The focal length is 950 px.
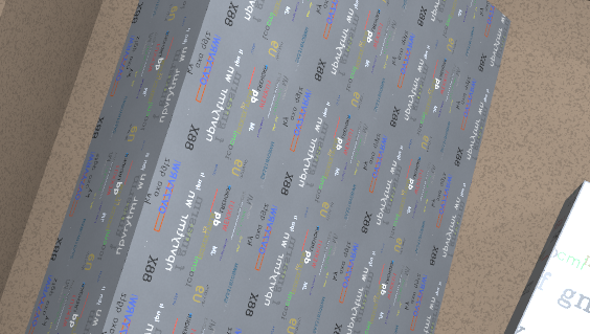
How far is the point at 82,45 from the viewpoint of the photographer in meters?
0.621

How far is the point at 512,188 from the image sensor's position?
22.78 inches

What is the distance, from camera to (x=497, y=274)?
56.8 centimetres

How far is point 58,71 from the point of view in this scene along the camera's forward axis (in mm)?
596

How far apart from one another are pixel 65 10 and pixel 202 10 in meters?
0.203

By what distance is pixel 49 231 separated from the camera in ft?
1.984

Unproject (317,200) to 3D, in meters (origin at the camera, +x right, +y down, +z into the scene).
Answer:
(0.011, 0.016, 0.453)

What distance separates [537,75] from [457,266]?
0.431 ft

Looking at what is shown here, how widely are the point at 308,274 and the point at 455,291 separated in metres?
0.152

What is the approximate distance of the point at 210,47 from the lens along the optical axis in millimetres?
408

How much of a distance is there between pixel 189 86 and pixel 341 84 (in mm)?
90

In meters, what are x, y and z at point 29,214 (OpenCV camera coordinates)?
(-0.168, 0.030, 0.608)

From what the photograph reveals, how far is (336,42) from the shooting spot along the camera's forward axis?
45.9cm

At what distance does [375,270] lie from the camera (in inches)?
18.94

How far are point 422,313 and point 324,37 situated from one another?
16.0 centimetres

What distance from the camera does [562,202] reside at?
22.57 inches

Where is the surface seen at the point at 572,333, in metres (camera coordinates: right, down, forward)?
(0.147, 0.088, 0.494)
